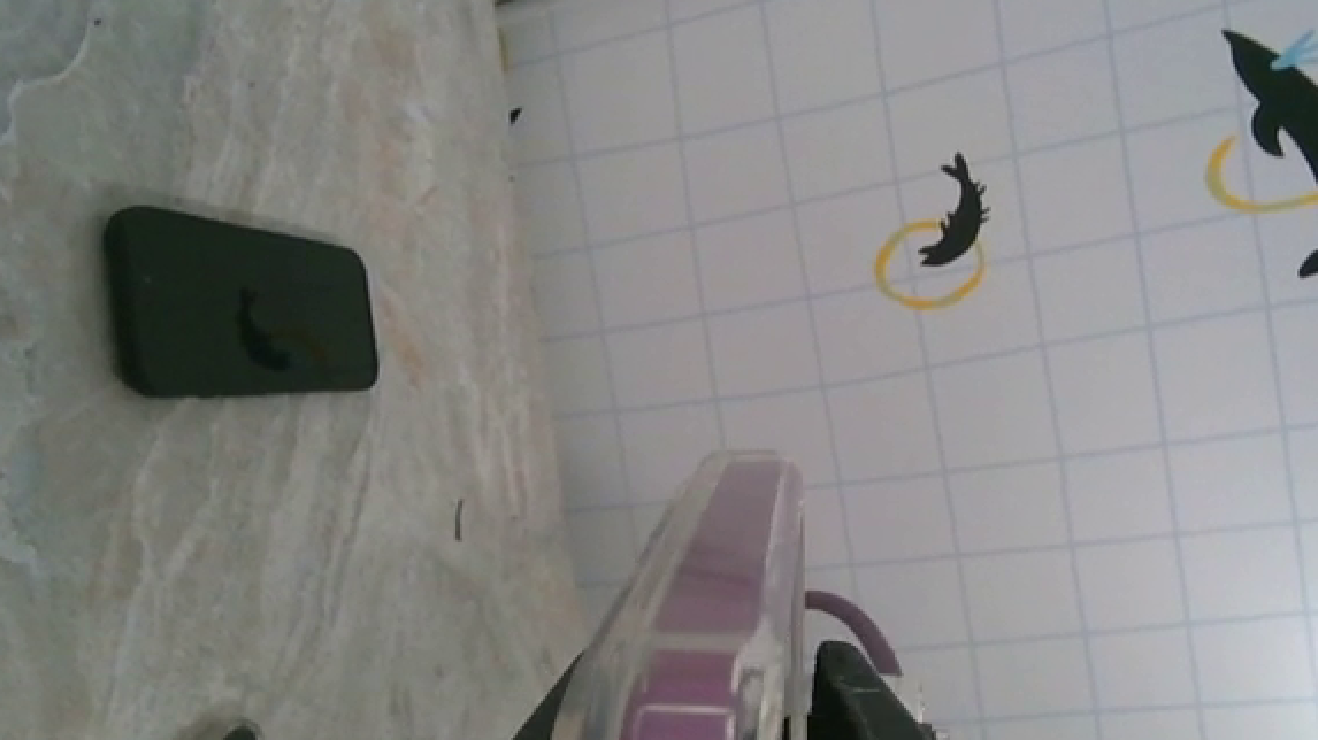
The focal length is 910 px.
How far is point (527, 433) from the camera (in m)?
0.646
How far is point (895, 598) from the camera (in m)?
0.701
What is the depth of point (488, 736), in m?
0.542
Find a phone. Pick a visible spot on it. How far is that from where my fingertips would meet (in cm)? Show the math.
Where the fingertips would meet: at (720, 693), depth ≈ 9.6 cm
Phone: at (228, 309), depth ≈ 37.8 cm
Ahead = object depth - fingertip depth = 37.8 - 9.6 = 28.2 cm
Right of the fingertips ≈ -20.4 cm
Down from the fingertips ≈ -6.4 cm
Straight-line distance = sqrt(ahead^2 + right^2 + down^2) = sqrt(28.2^2 + (-20.4)^2 + (-6.4)^2) = 35.4 cm
